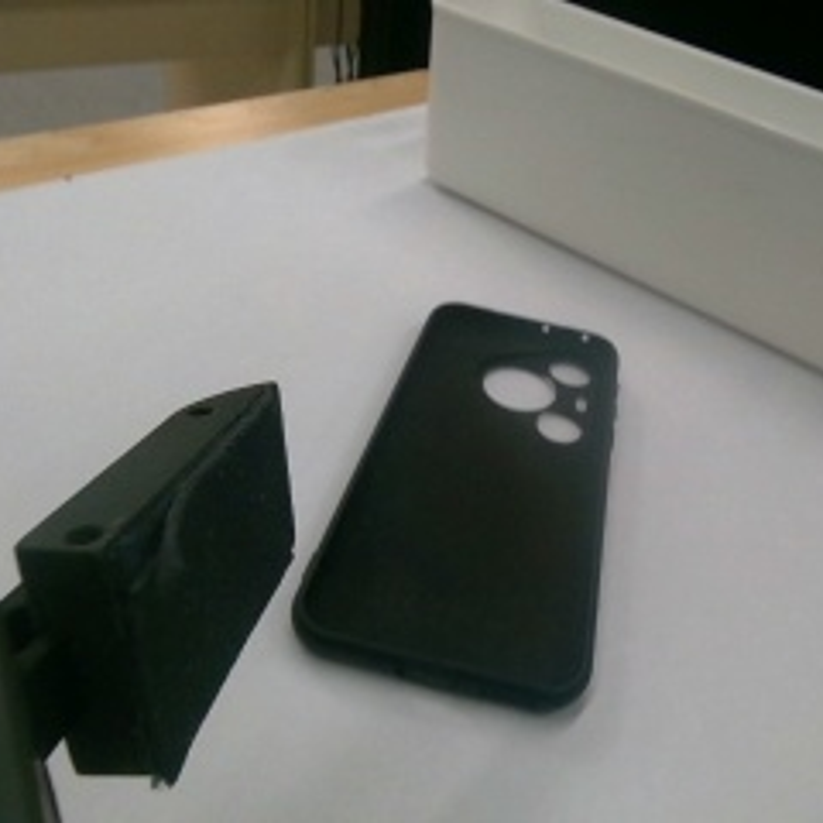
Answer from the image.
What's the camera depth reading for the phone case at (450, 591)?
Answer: approximately 20.9 cm
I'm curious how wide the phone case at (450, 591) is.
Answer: approximately 7.9 cm
